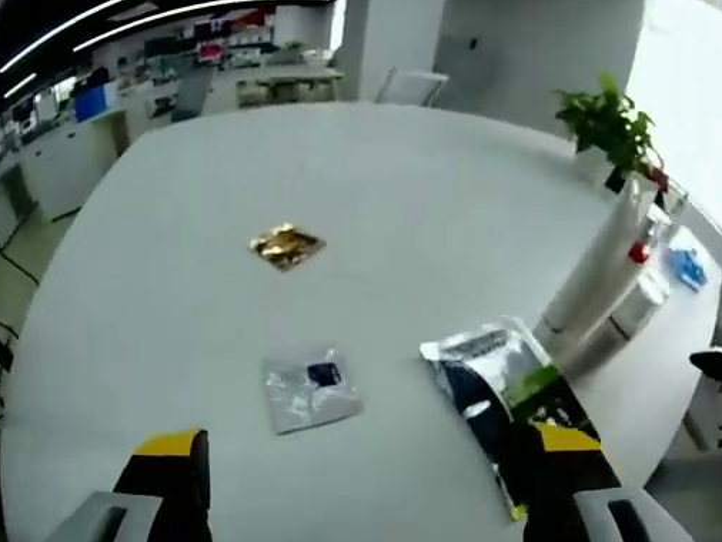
The distance from the surface at (x=398, y=378) to the surface at (x=508, y=408) is 9.3cm.
In the comparison between the surface at (x=448, y=294) and the surface at (x=361, y=70), the closer to the camera is the surface at (x=448, y=294).
The surface at (x=398, y=378) is at a depth of 21.9cm.
